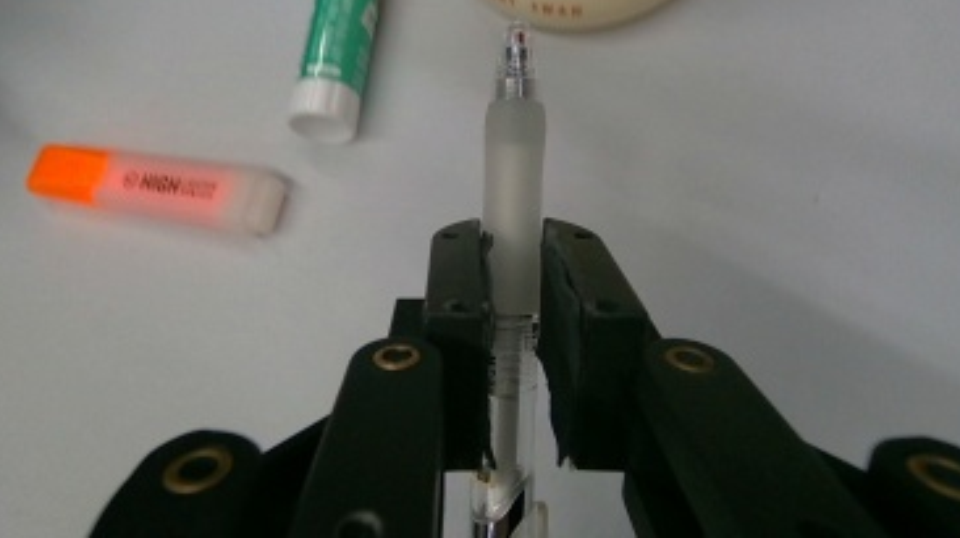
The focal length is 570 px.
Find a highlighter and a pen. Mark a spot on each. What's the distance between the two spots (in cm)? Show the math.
Highlighter: pixel (224, 198), depth ~ 20.8 cm
Pen: pixel (502, 499), depth ~ 8.2 cm
Difference in the image plane ~ 10.3 cm
Depth difference = 20.8 - 8.2 = 12.6 cm
Straight-line distance = sqrt(difference in the image plane**2 + depth difference**2) = sqrt(10.3**2 + 12.6**2) = 16.3 cm
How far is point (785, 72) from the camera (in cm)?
18.6
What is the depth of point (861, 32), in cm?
18.4
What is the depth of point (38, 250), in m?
0.244
